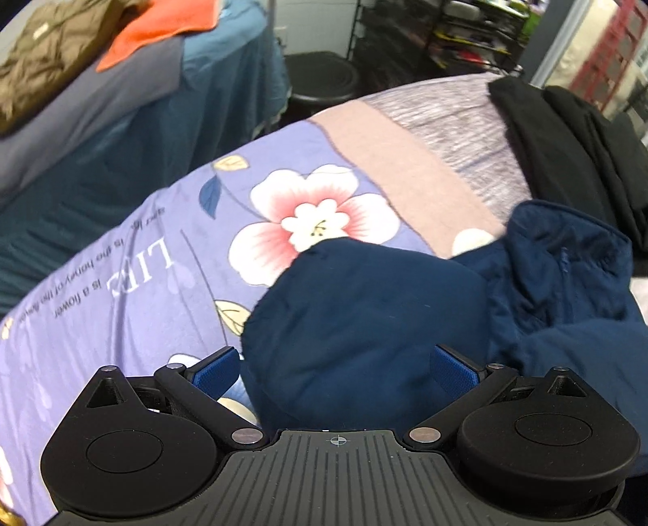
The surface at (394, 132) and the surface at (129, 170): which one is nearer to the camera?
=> Looks like the surface at (394, 132).
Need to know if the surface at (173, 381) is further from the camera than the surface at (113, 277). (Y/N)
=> N
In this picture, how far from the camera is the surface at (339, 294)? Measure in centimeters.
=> About 22 cm.
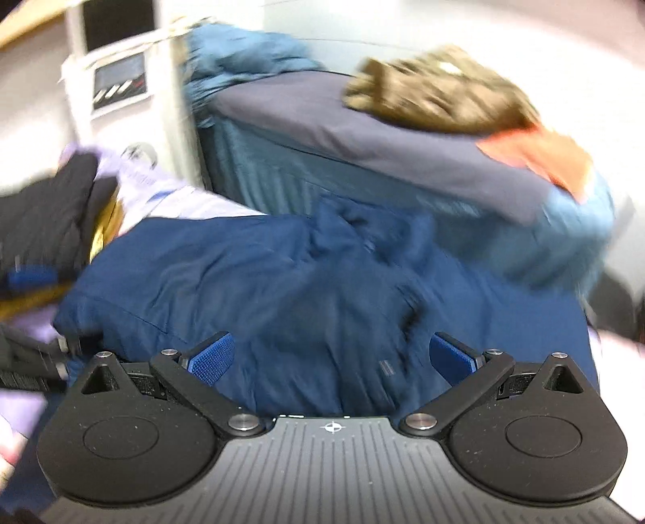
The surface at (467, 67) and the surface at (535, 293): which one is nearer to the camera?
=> Looks like the surface at (535, 293).
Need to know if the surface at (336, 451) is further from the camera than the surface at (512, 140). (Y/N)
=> N
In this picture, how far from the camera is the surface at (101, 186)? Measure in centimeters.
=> About 36 cm.
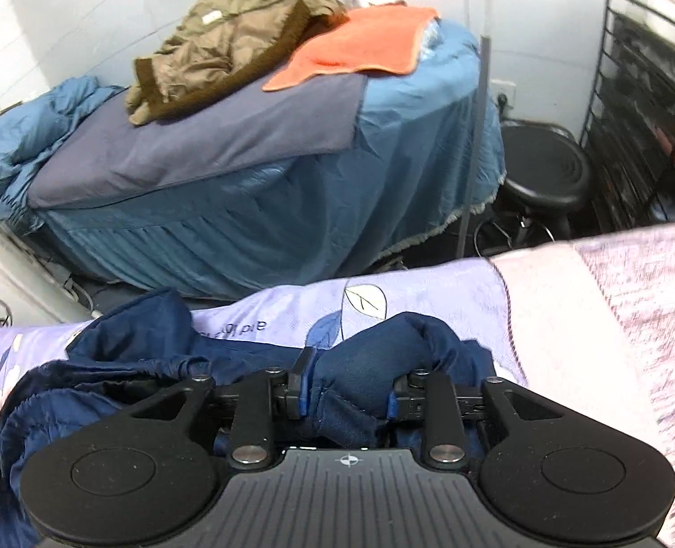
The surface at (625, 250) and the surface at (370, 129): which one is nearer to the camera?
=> Looks like the surface at (625, 250).
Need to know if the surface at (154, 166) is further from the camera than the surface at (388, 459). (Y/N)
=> Y
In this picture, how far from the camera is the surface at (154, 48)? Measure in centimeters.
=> About 107 cm.
